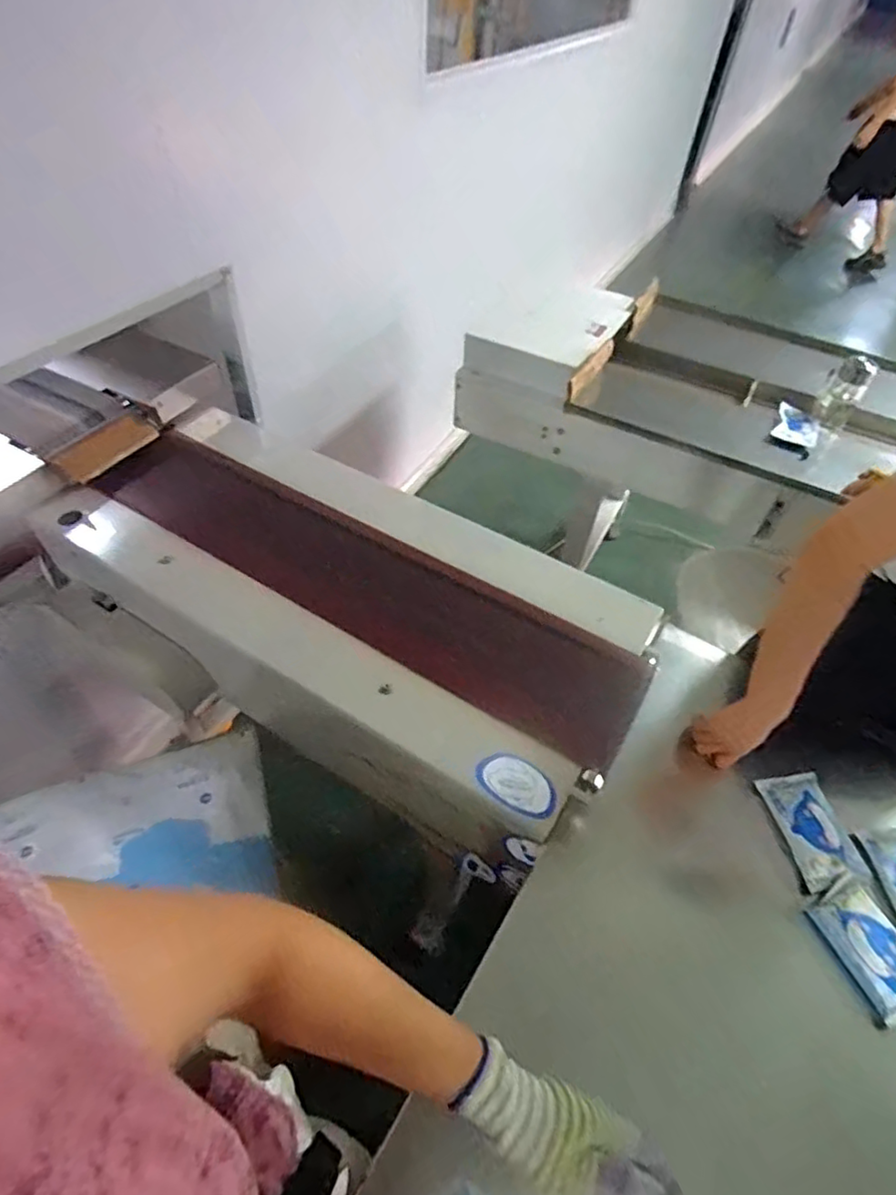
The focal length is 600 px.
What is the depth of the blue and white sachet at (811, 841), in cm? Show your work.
Opposite edges: (768, 778), (824, 893)
Actual span ≈ 16.8 cm
Span in pixels = √((824 - 768)² + (893 - 778)²) = 128 px
Distance = focal length × actual span / span in pixels = 600 × 16.8 / 128 = 78.8 cm
